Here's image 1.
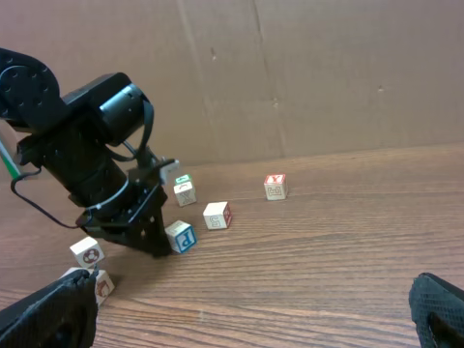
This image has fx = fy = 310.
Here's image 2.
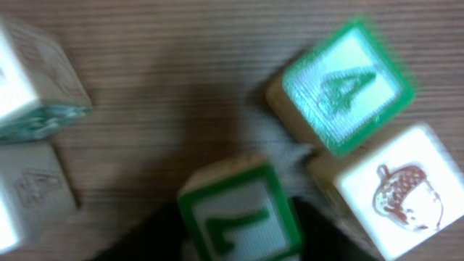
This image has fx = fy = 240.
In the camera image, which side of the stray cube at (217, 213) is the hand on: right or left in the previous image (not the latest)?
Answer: right
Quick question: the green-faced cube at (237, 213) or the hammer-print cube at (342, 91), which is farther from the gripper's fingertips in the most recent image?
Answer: the hammer-print cube
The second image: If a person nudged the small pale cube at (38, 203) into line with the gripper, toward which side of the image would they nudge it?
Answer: right
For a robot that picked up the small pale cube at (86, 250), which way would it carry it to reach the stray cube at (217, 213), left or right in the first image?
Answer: right
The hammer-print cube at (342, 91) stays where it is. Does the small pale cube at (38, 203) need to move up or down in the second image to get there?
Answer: up
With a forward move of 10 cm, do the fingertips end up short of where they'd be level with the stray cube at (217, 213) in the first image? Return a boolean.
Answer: true
